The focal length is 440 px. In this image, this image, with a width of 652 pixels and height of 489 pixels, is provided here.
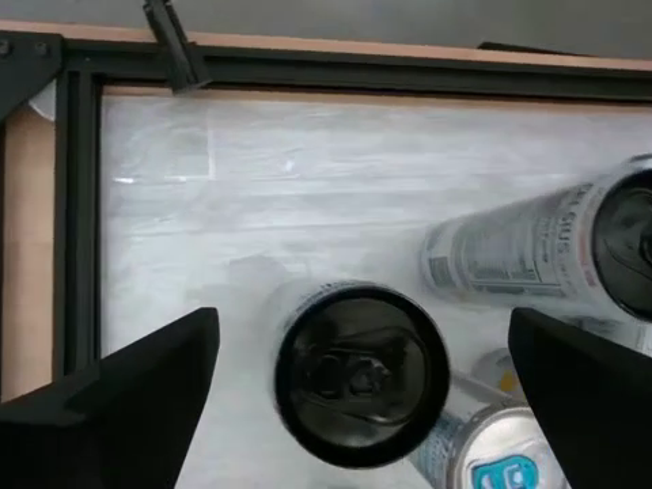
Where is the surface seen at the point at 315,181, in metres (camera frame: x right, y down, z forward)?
(-0.007, -0.041, 0.289)

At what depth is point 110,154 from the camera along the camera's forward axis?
26.7 centimetres

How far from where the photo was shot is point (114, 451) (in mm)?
64

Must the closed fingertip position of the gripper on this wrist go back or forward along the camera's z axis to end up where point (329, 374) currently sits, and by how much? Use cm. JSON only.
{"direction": "forward", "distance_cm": 2.1}

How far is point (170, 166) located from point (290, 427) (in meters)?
0.197

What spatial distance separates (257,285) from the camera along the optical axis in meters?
0.277

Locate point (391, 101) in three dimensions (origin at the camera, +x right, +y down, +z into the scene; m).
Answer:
(0.045, -0.098, 0.303)

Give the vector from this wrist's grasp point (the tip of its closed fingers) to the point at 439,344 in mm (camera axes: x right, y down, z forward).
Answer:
(26, 10, 25)

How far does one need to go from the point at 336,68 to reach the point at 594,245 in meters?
0.198

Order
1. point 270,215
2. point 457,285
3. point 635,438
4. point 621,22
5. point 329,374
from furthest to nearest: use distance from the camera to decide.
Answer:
point 621,22 → point 270,215 → point 457,285 → point 329,374 → point 635,438

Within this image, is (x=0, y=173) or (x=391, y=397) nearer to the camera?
(x=391, y=397)

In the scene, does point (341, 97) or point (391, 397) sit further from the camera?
point (341, 97)

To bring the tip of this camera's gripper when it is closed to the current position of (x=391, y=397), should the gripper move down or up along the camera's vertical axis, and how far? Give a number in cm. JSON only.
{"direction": "down", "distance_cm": 2.6}

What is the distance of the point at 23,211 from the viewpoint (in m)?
0.258

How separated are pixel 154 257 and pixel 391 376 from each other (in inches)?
7.35

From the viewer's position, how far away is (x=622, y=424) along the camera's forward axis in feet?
0.233

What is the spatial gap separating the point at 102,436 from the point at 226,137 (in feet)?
0.792

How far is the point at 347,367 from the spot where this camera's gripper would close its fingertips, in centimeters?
2.7

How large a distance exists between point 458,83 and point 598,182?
0.169 metres

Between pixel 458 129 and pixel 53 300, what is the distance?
27.8 centimetres

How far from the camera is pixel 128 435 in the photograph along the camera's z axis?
67 mm

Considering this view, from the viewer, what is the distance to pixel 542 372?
0.302 feet

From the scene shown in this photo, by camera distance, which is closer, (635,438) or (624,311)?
(635,438)

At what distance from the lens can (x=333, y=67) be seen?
286 mm

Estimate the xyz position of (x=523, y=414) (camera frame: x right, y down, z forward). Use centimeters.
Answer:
(7.3, 6.3, 16.3)

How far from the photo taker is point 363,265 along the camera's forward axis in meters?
0.291

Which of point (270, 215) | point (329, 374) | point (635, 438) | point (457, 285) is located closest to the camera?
point (635, 438)
